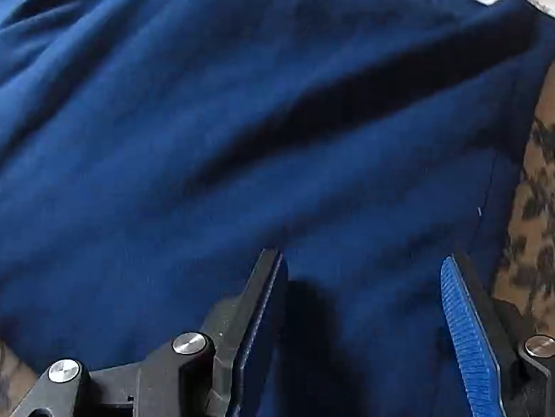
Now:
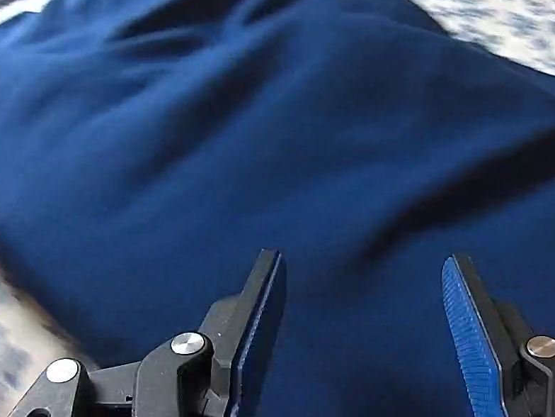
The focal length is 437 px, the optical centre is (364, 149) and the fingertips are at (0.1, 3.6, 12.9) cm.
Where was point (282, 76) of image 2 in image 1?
[147, 28]
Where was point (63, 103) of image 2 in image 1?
out of view
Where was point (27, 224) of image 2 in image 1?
out of view
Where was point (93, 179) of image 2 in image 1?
out of view
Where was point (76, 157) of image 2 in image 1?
out of view
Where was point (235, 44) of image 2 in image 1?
[106, 6]
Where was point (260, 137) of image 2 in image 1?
[122, 91]
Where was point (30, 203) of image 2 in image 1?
out of view
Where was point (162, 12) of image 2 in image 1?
out of view
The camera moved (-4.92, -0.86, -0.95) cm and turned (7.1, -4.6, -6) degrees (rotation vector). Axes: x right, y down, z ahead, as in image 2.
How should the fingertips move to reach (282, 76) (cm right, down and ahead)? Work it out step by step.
Same point in image 1: (147, 28)
Lens distortion: too large to triangulate
Estimated depth ≈ 22.4 cm
Right of the camera = (x - centre x) × depth / focal length = (282 - 364) × 22.4 / 437 = -4.2 cm
Down from the camera = (y - centre y) × depth / focal length = (76 - 149) × 22.4 / 437 = -3.7 cm
From the fingertips = (right, down, depth) - fingertips = (-4.2, -3.7, 22.4) - (0.1, 3.6, 12.9) = (-4.3, -7.3, 9.5) cm
If I closed now, would that point be between the fingertips? no
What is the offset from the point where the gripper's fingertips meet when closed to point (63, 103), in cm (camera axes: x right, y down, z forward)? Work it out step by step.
Same point in image 1: out of view, so can't triangulate
Estimated depth ≈ 20.4 cm
Right of the camera ≈ -17.1 cm
Down from the camera ≈ -2.6 cm
From the fingertips = (right, down, depth) - fingertips = (-17.1, -2.6, 20.4) - (0.1, 3.6, 12.9) = (-17.2, -6.2, 7.5) cm
If I closed now, would that point be between the fingertips? no
